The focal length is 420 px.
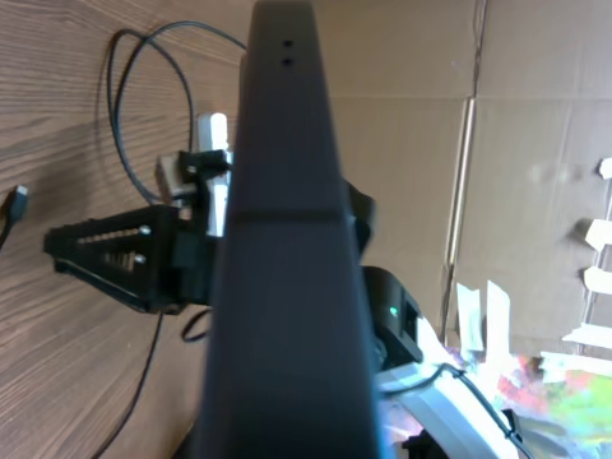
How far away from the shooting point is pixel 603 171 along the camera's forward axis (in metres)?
0.87

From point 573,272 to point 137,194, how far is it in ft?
3.03

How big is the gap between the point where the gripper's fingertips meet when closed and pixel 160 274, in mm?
206

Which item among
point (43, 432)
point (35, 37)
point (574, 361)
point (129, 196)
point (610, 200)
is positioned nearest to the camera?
point (35, 37)

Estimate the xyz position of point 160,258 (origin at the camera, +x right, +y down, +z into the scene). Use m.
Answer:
(-0.100, 0.020, 0.279)

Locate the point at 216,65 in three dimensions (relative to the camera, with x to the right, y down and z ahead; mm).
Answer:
(-145, -263, 658)

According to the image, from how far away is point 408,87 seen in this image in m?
0.92

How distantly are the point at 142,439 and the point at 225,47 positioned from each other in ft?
1.97

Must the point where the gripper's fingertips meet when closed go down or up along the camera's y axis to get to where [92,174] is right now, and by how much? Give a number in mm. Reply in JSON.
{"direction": "up", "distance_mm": 89}

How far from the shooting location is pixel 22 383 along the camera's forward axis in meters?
0.33

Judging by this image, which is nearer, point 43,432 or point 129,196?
point 43,432

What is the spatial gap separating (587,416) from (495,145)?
0.70 metres

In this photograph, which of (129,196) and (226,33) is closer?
(129,196)

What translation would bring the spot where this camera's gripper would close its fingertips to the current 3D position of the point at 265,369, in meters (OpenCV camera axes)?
(0.000, -0.018, -0.050)

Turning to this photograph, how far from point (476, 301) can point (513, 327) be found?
10.5 centimetres

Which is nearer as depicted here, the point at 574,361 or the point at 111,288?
the point at 111,288

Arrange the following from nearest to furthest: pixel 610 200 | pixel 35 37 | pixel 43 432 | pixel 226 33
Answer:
pixel 35 37, pixel 43 432, pixel 226 33, pixel 610 200

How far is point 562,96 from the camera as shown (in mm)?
856

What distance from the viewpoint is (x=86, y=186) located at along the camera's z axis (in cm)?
39.0

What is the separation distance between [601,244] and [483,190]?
0.27 m

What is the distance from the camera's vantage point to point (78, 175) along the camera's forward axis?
0.38m

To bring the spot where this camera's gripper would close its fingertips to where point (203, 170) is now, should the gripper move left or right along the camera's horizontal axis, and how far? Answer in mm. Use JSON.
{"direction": "left", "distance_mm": 79}

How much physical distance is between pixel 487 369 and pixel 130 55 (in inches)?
40.31

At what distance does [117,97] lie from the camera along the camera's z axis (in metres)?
0.43

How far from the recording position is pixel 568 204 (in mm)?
903

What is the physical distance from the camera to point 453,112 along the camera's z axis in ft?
2.99

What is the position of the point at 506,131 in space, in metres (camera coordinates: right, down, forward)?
(0.426, -0.208, 0.896)
